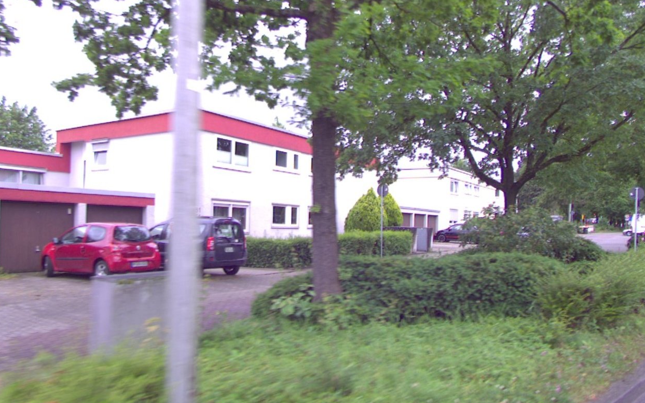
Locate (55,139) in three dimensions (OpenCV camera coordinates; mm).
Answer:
(-13621, -3085, 25106)

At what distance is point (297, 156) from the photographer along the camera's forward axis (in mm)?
26301

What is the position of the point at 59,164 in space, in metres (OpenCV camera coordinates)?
(-13.33, -1.84, 24.93)

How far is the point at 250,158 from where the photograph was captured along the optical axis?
2291cm

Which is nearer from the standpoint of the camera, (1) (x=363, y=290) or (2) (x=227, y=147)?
(1) (x=363, y=290)

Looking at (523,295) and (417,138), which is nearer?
(523,295)

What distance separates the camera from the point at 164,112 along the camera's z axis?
20785 mm

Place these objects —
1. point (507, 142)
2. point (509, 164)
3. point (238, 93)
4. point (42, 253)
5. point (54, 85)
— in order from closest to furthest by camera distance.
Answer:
point (238, 93) < point (54, 85) < point (42, 253) < point (507, 142) < point (509, 164)

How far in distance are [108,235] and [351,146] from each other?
7.48 meters

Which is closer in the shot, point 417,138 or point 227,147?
point 417,138

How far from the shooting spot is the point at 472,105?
15.0m

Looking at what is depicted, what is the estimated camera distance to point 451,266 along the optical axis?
22.7ft

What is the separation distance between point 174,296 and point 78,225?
3995 millimetres

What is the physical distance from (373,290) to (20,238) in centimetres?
1181

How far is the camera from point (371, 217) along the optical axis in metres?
27.0

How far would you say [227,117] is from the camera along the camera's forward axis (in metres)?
21.5

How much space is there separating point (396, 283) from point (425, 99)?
2.37 m

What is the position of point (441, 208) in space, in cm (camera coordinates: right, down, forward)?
(1005, 63, 4556)

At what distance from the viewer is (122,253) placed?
1201 cm

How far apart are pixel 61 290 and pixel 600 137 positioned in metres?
14.6

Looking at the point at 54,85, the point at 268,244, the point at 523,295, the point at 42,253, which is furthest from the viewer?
the point at 268,244

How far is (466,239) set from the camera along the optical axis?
36.1 feet

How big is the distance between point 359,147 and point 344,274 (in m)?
8.40
